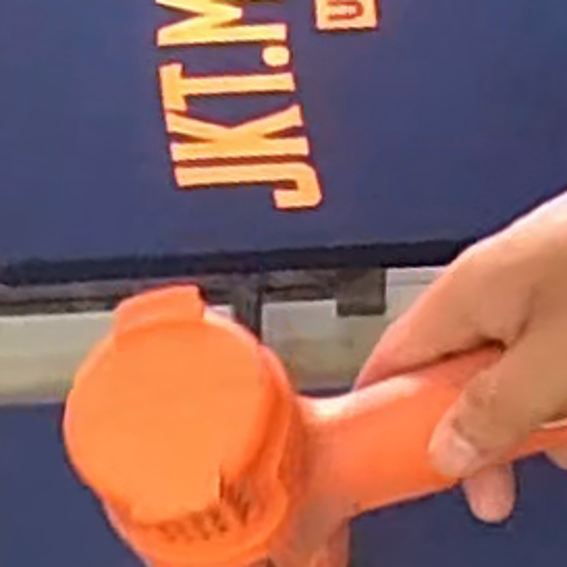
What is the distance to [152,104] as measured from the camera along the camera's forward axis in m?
0.744

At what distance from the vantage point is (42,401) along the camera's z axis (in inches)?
25.74

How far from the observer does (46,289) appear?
683mm

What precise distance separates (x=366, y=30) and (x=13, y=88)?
201 millimetres

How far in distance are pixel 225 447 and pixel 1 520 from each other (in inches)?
10.76

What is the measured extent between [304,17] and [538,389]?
1.453 feet

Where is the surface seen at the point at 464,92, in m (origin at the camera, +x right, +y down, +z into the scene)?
(0.101, -0.107, 0.742)

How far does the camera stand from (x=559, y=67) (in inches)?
29.00

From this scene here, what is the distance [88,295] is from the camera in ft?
2.244

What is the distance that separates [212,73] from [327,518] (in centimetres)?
37.7

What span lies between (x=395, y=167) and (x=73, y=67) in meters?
0.190

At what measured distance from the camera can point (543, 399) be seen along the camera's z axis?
0.376 meters

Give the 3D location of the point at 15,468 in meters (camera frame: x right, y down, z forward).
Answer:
(-0.123, 0.084, 0.633)

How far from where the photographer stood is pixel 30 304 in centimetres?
68.0

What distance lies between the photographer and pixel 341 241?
2.276ft

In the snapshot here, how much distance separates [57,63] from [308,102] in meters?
0.143

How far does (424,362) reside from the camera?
0.412 m

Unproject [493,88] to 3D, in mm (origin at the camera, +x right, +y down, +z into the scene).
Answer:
(117, -109, 740)
